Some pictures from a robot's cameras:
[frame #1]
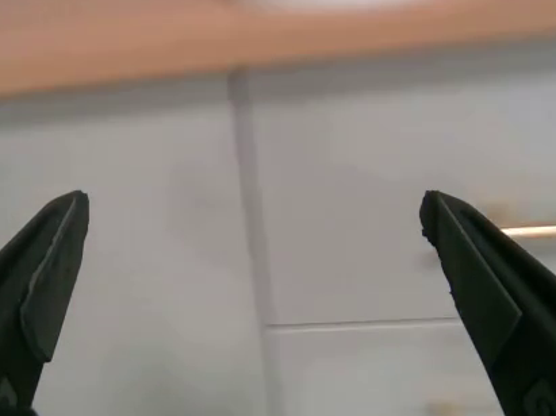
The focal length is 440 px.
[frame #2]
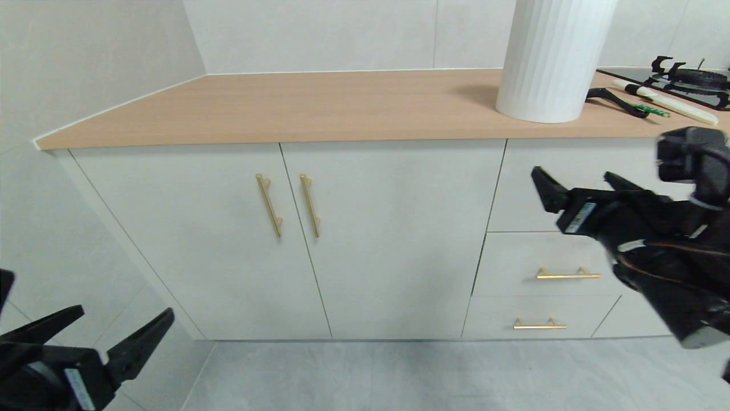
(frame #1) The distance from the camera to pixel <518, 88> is 0.26 m.
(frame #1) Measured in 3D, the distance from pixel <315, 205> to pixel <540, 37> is 0.15 m.
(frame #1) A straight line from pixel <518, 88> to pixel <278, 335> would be 0.25 m long.
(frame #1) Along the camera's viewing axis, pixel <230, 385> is 0.42 m out.
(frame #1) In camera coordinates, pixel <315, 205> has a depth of 0.31 m.
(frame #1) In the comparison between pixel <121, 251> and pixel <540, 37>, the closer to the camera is pixel <540, 37>.
